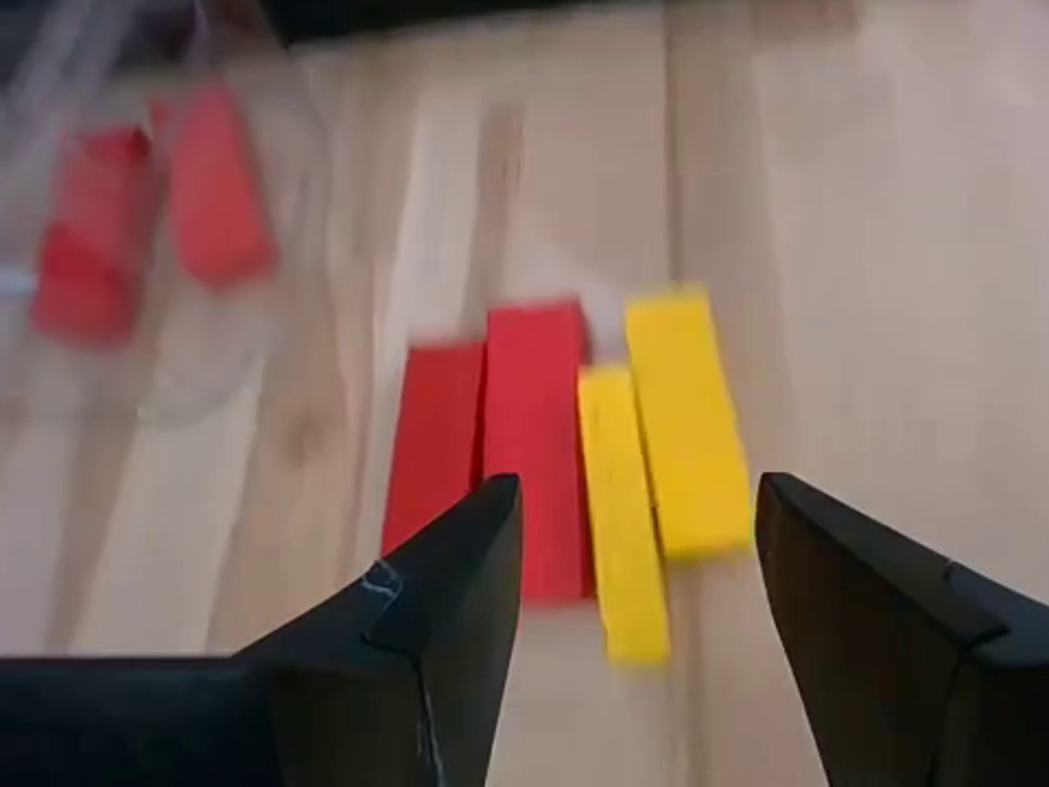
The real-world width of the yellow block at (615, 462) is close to 1.5 centimetres.
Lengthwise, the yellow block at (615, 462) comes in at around 7.7 centimetres.
